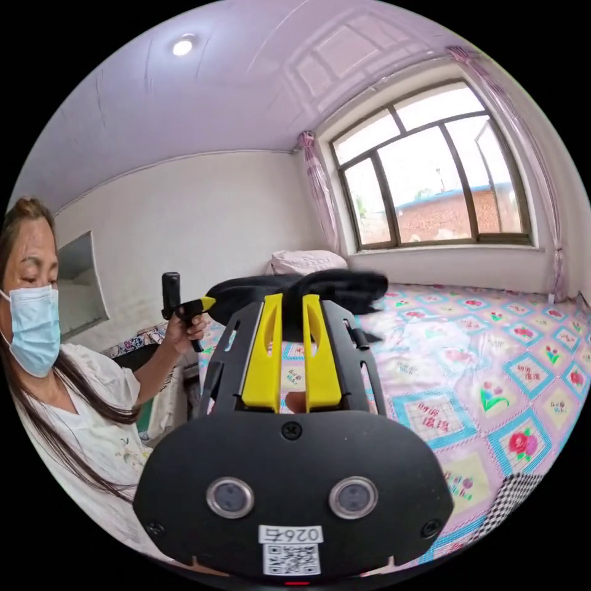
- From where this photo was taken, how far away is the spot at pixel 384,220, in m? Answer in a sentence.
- By my estimate, the spot at pixel 384,220 is 1.63 meters from the camera.
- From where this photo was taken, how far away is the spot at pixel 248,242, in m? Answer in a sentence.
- By my estimate, the spot at pixel 248,242 is 1.89 meters from the camera.
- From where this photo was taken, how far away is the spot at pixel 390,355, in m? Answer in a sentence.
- By my estimate, the spot at pixel 390,355 is 0.66 meters from the camera.
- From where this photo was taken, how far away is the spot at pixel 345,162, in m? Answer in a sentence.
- By my estimate, the spot at pixel 345,162 is 1.65 meters from the camera.
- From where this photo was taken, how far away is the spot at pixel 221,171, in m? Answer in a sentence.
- By my estimate, the spot at pixel 221,171 is 1.63 meters from the camera.
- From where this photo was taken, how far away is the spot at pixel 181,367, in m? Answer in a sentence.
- By my estimate, the spot at pixel 181,367 is 1.65 meters from the camera.
